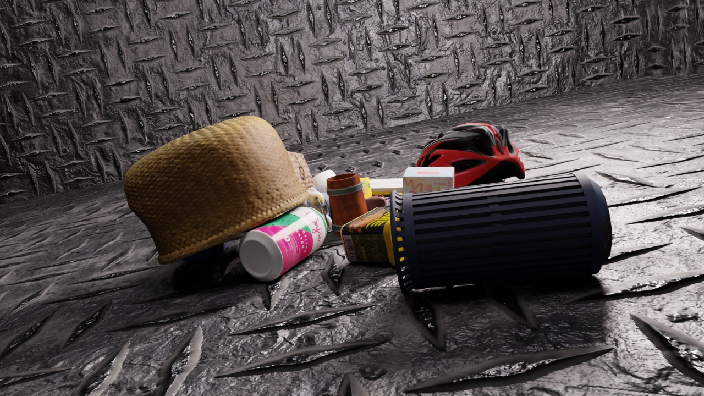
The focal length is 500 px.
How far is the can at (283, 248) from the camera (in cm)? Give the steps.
Opposite edges: (242, 265), (327, 223)
True size ~ 16.5 cm
Size in the image = sqrt((327 - 242)**2 + (265 - 223)**2) = 95 px
Distance = focal length * true size / size in the image = 500 * 16.5 / 95 = 86.8 cm
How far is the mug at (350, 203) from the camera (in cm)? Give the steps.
Opposite edges: (331, 177), (339, 234)
True size ~ 11.8 cm
Size in the image = sqrt((339 - 331)**2 + (234 - 177)**2) = 58 px
Distance = focal length * true size / size in the image = 500 * 11.8 / 58 = 101.7 cm
